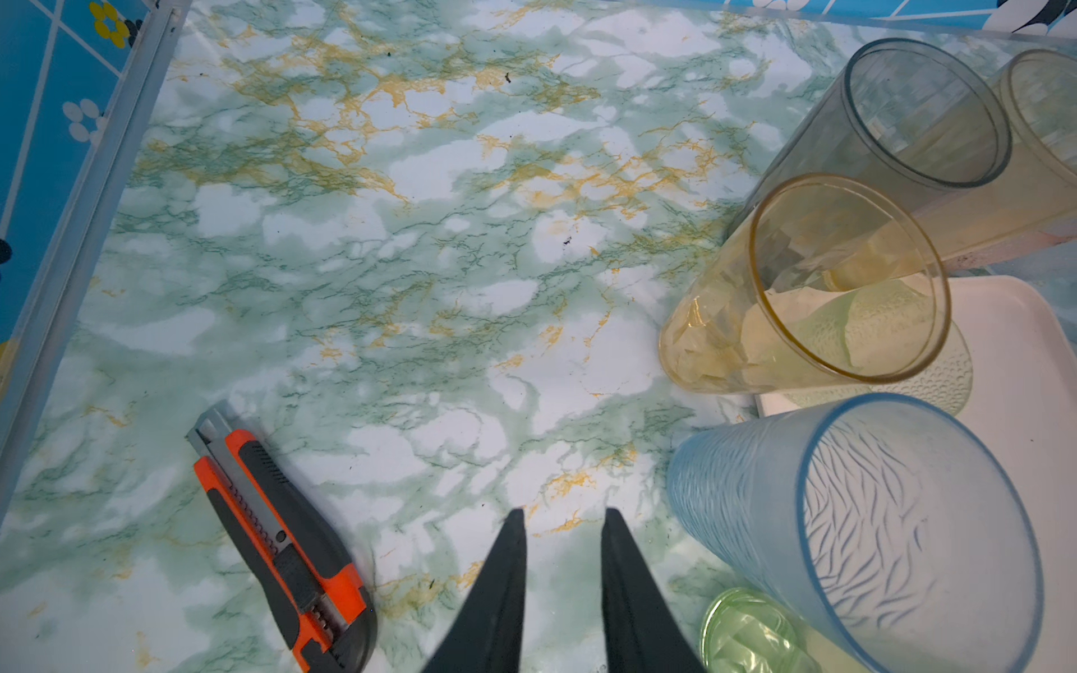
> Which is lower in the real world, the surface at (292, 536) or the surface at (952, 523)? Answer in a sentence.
The surface at (292, 536) is lower.
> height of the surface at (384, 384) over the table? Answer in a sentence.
Its height is 0.0 in.
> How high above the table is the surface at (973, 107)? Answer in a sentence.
Its height is 5.3 in.
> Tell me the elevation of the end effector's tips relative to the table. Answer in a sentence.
I'd estimate 6.2 in.
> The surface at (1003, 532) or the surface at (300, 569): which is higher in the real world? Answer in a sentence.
The surface at (1003, 532) is higher.
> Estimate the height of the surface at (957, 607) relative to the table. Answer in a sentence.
Its height is 4.8 in.
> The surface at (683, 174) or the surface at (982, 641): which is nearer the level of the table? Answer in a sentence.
The surface at (683, 174) is lower.
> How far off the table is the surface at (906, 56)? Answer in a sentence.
Its height is 5.3 in.
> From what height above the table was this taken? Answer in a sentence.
The camera is at 10.3 in.
